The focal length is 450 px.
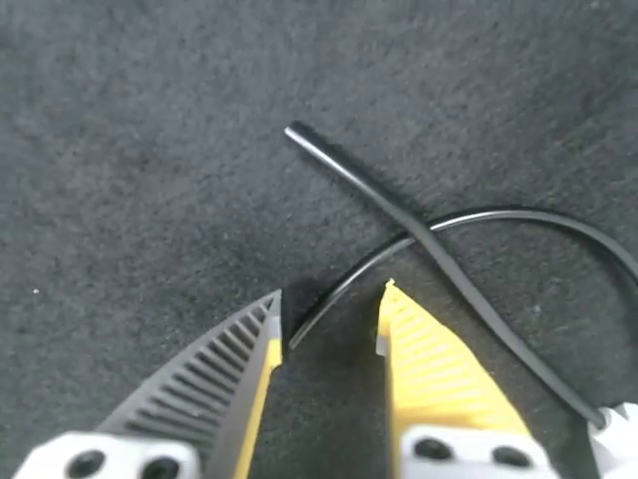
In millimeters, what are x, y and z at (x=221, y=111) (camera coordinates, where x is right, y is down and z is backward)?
(-21, -30, -110)

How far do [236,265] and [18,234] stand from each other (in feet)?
0.190

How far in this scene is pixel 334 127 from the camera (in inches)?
4.44

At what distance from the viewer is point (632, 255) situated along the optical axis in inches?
5.03

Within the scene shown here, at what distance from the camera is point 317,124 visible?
4.42 inches

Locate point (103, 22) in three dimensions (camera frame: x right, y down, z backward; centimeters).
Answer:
(-4.6, -4.7, -10.2)

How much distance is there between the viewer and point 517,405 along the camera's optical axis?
0.493 ft

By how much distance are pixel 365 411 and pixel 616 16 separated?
0.129m

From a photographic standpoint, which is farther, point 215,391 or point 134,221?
point 134,221

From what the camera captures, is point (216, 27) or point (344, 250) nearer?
point (216, 27)

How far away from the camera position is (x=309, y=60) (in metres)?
0.106

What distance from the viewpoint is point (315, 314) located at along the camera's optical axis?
5.21 inches

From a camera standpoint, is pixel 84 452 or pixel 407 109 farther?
pixel 407 109

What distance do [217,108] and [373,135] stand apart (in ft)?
0.127

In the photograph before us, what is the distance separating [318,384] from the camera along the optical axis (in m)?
0.144

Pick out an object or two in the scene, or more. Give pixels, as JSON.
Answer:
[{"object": "thin black cable", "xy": [339, 289]}]

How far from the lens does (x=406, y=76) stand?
10.9 centimetres

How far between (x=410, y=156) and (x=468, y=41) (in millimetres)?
29
